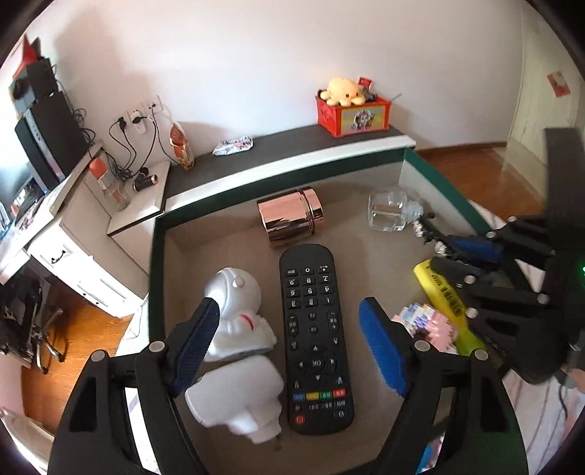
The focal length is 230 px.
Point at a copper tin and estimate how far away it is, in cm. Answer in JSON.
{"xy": [291, 217], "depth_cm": 18.5}
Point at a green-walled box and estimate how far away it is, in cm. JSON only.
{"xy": [155, 256], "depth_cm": 16.5}
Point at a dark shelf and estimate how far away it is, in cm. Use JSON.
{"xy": [278, 150], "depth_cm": 92.5}
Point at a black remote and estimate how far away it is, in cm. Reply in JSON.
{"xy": [314, 336], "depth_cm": 14.5}
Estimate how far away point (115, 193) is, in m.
0.725
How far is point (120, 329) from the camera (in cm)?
89.6
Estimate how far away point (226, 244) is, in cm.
22.2
